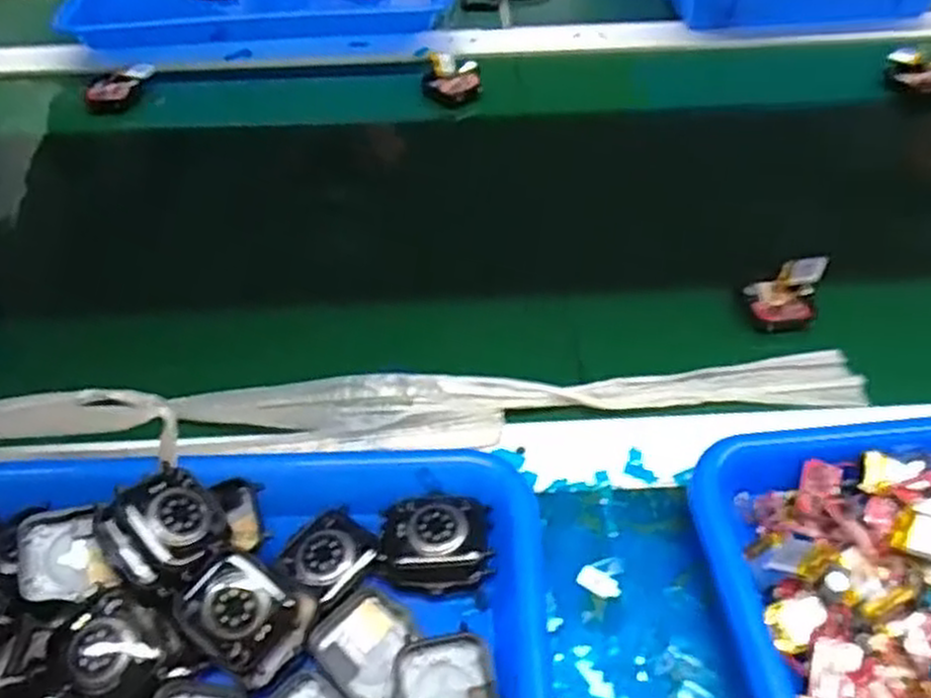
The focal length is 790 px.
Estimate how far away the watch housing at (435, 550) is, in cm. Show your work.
Opposite edges: (378, 551), (492, 551)
Physical size ≈ 4.9 cm
Size in the image = 492 - 378 = 114 px
Distance = focal length · physical size / size in the image = 790 · 4.9 / 114 = 34.0 cm
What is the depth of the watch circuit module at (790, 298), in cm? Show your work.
Opposite edges: (754, 324), (828, 257)
Physical size ≈ 5.8 cm
Size in the image = √((828 - 754)² + (324 - 257)²) = 100 px
Distance = focal length · physical size / size in the image = 790 · 5.8 / 100 = 45.8 cm
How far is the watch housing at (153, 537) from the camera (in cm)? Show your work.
Opposite edges: (105, 558), (219, 501)
Physical size ≈ 5.2 cm
Size in the image = √((219 - 105)² + (558 - 501)²) = 127 px
Distance = focal length · physical size / size in the image = 790 · 5.2 / 127 = 32.3 cm
